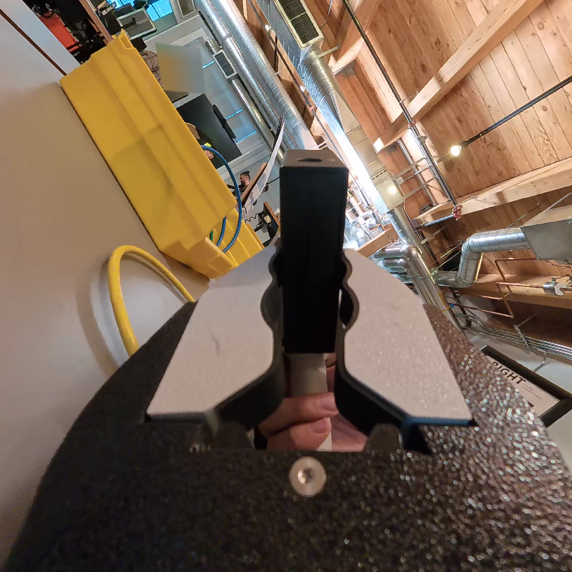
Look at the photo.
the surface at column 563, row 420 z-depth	242.3 centimetres
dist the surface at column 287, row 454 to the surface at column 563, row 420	359.5 centimetres
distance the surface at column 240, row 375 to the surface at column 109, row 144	40.0 centimetres
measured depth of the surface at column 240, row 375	7.2 centimetres
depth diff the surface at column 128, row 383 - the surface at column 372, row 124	-417.7 centimetres
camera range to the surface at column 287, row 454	5.3 centimetres
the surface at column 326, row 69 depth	354.1 centimetres
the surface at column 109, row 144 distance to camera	36.3 centimetres
